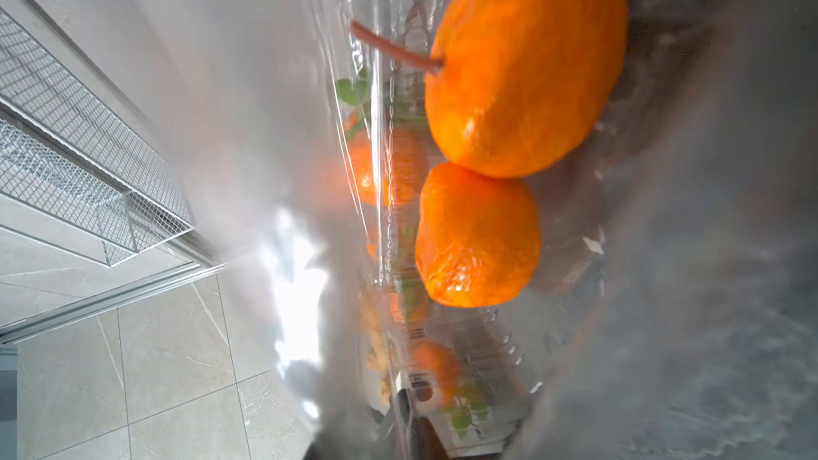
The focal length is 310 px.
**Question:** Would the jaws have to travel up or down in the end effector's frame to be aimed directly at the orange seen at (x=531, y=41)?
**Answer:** up

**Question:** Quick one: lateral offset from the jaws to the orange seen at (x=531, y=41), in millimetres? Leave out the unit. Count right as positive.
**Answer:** +34

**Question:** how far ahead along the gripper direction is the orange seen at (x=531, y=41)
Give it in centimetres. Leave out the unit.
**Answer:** 2.2

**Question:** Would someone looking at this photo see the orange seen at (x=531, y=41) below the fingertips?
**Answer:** no

